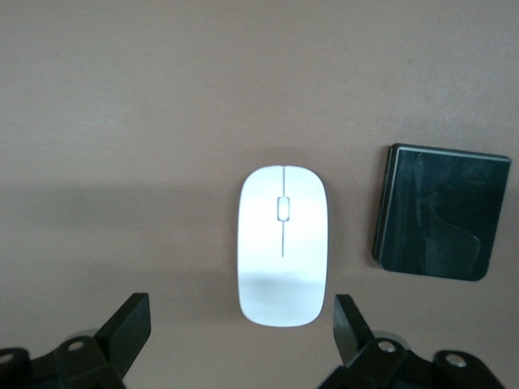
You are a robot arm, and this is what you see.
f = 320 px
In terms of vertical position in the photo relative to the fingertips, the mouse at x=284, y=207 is further up.
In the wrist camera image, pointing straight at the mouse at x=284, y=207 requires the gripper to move up.
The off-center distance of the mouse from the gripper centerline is 24 mm to the right.
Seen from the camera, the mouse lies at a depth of 198 mm.
